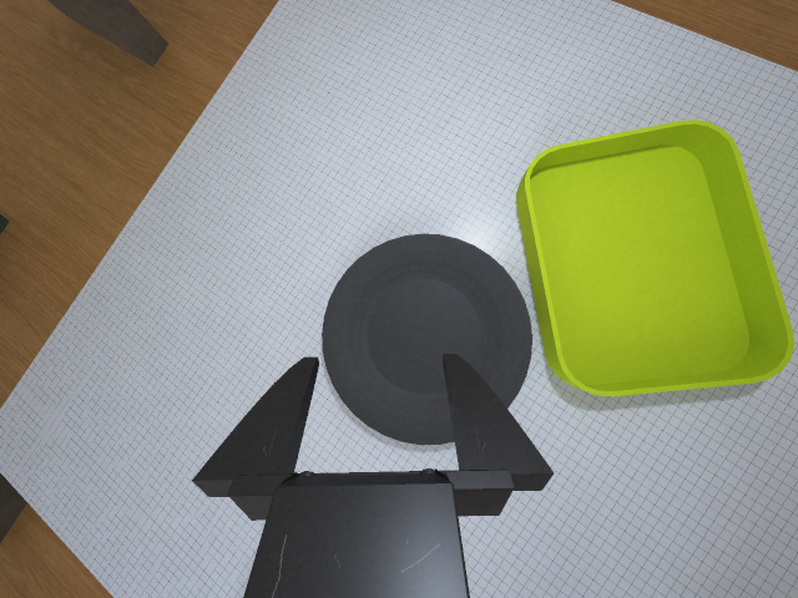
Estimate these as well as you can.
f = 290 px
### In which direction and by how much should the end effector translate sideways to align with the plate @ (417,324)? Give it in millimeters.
right 34

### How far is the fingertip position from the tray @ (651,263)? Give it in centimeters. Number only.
36.6

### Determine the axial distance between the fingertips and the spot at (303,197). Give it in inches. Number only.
12.6

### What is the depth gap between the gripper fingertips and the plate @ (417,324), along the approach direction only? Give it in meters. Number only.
0.176

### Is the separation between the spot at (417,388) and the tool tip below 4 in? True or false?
False.

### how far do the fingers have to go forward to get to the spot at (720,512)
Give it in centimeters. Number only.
0.8

